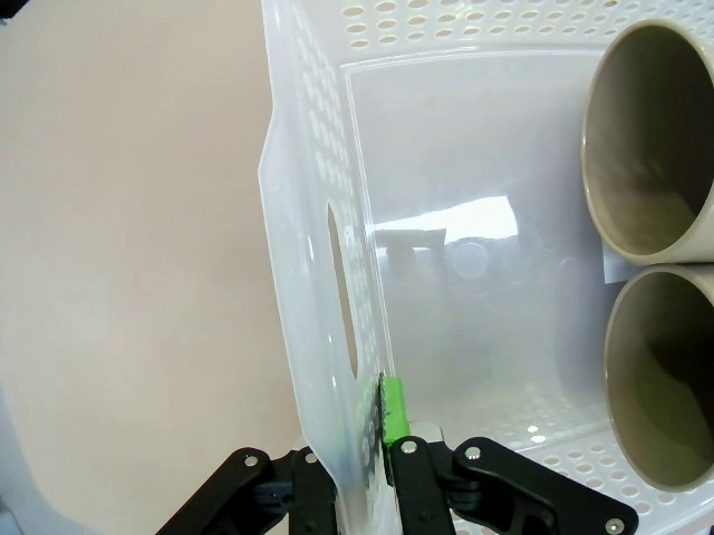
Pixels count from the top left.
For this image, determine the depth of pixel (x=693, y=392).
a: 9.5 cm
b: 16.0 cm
b: 16.0 cm
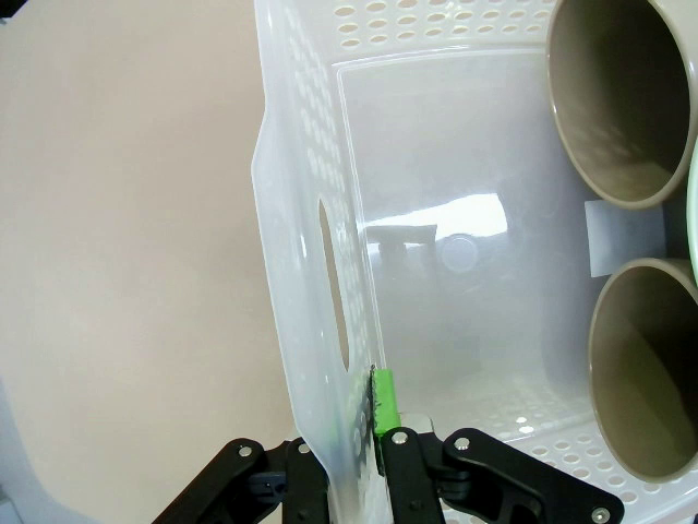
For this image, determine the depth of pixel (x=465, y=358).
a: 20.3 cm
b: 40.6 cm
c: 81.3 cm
a: 20.3 cm
